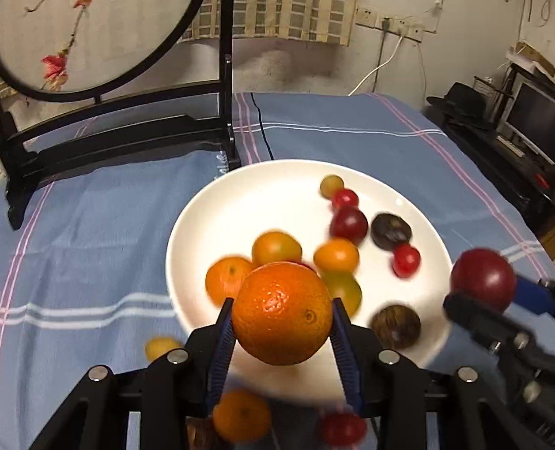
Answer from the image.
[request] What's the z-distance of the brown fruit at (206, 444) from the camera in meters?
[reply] Around 0.121 metres.
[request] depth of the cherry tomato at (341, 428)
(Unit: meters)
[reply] Around 0.130 metres.
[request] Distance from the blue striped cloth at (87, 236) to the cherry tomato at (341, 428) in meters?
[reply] Around 0.303 metres.
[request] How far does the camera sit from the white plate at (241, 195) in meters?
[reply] Around 0.283 metres.
